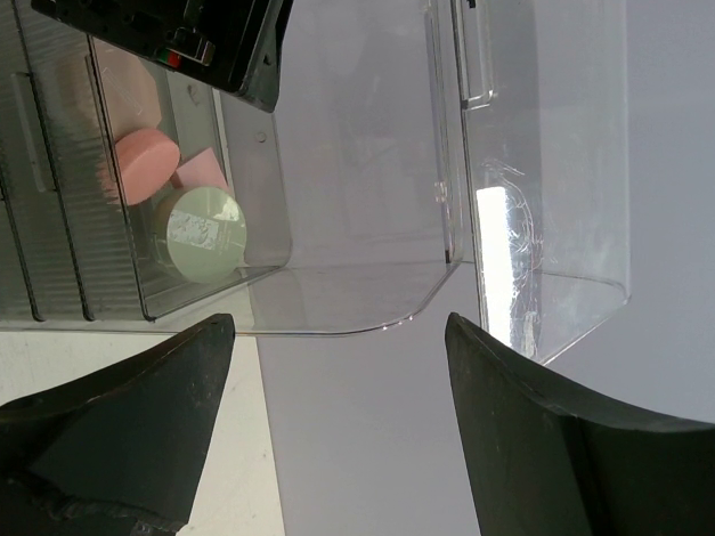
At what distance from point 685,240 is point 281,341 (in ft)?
1.618

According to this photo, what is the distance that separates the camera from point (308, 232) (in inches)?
15.96

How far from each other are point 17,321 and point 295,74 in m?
0.285

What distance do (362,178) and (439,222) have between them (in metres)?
0.075

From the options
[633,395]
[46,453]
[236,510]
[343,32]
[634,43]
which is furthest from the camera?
[236,510]

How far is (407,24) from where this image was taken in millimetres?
331

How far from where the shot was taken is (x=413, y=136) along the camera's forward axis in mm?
347

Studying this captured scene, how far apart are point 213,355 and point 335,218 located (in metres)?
0.273

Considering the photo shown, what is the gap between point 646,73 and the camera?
0.390 meters

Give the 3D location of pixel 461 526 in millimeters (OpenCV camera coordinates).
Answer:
(141, 350, 595)

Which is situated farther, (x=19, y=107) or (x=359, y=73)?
(x=359, y=73)

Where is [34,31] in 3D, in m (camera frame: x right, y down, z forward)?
(-0.186, -0.137, 0.257)

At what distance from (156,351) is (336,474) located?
61.6 centimetres

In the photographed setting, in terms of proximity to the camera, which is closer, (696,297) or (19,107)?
(19,107)

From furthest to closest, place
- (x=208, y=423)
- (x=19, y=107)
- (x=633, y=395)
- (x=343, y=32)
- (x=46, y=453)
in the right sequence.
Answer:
(x=633, y=395) > (x=343, y=32) > (x=19, y=107) > (x=208, y=423) > (x=46, y=453)

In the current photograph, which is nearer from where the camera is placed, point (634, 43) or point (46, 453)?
point (46, 453)

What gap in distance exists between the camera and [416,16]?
328 mm

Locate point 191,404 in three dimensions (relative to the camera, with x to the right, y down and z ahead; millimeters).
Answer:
(-42, 35, 112)

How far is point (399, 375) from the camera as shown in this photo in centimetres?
58.6

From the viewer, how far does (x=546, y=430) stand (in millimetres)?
71

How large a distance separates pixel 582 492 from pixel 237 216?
34.3cm

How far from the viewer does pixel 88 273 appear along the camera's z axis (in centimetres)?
28.0

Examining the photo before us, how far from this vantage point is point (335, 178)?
0.384 metres
